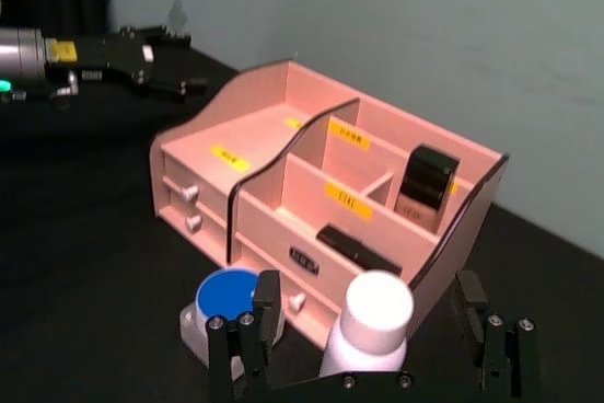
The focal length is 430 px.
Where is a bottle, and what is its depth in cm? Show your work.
Location: (368, 333)
Endpoints: (337, 319), (405, 337)
Apparent size = sqrt((405 - 337)^2 + (337 - 319)^2) = 70 px
Real size ≈ 3.6 cm
Distance from the camera = focal length * real size / apparent size = 430 * 3.6 / 70 = 22.1 cm
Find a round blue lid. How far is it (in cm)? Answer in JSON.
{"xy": [224, 295], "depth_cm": 31.3}
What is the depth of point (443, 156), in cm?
35.5
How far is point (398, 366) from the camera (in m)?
0.231
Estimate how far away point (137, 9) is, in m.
0.976
